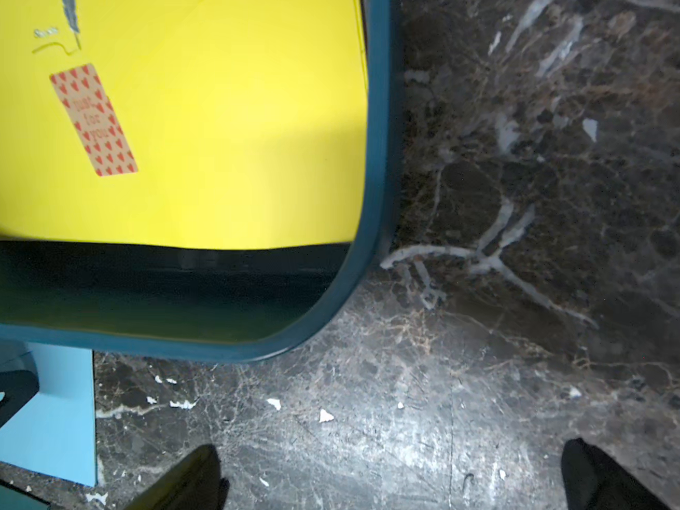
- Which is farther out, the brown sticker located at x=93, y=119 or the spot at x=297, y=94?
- In terms of distance to the camera, between the brown sticker located at x=93, y=119 and the spot at x=297, y=94 the larger belongs to the brown sticker located at x=93, y=119.
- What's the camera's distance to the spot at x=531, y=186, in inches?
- The spot at x=531, y=186 sits 5.2 in from the camera.
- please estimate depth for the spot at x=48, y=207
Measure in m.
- The distance between the lens and the spot at x=48, y=207 is 0.181 m.
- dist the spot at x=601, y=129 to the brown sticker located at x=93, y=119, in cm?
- As the crow flies, the spot at x=601, y=129 to the brown sticker located at x=93, y=119 is 19.6 cm.
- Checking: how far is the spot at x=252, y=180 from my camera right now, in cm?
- The spot at x=252, y=180 has a depth from the camera of 13.6 cm.
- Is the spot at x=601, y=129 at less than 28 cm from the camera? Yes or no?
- Yes.
